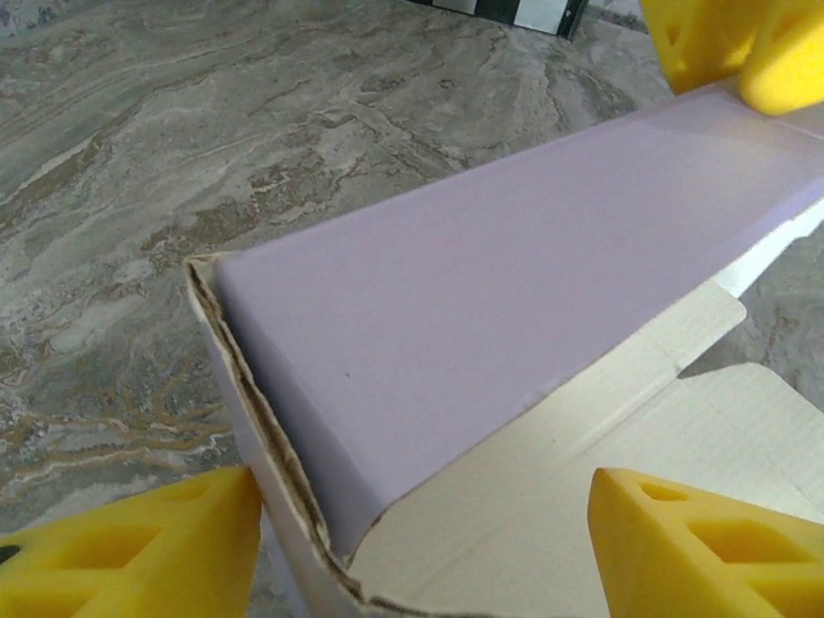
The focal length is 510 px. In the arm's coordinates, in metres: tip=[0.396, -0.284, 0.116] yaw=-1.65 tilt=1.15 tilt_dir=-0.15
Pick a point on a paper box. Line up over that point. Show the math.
Paper box: at (496, 392)
Spot straight below the gripper: (425, 499)
Error right in the picture: about 0.003 m
Error up in the picture: about -0.001 m
Picture right, in the arm's axes = (cos(yaw), sin(yaw)) = (cos(-1.65), sin(-1.65)) = (-0.079, -0.997)
Picture up, in the arm's axes = (-sin(yaw), cos(yaw)) = (0.997, -0.079)
Move = error right * picture right + error up * picture up = 0.003 * (-0.079, -0.997) + (-0.001) * (0.997, -0.079) = (-0.001, -0.003) m
Goal = tip + move = (0.396, -0.284) + (-0.001, -0.003) = (0.395, -0.287) m
Length of the move = sqrt((-0.001)^2 + (-0.003)^2) = 0.003 m
Already lined up (within 0.02 m)? 0.003 < 0.02, so yes
